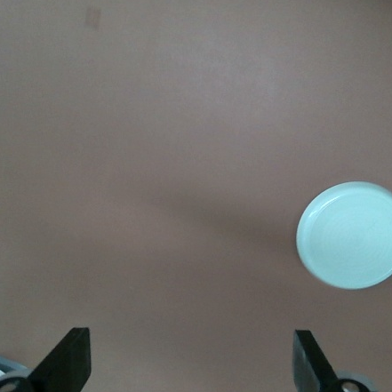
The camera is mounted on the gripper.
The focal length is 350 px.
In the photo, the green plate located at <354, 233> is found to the right of the gripper.
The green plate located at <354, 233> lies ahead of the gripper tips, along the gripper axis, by 383 mm.
